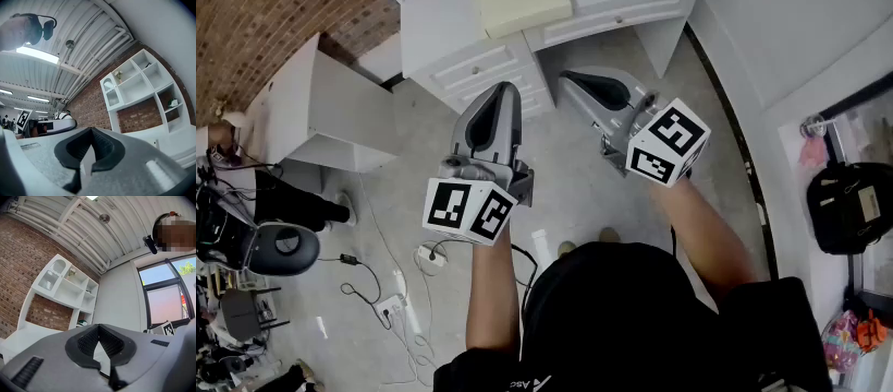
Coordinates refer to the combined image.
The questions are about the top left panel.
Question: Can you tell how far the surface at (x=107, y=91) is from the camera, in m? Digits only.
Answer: 1.038

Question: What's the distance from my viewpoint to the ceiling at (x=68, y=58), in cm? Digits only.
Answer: 145.4

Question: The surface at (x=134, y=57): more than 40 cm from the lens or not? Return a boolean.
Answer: true

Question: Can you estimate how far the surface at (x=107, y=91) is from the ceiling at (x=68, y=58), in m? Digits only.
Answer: 1.617

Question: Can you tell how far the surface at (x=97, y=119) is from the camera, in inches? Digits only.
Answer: 59.8

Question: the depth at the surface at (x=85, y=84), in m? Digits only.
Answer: 2.227

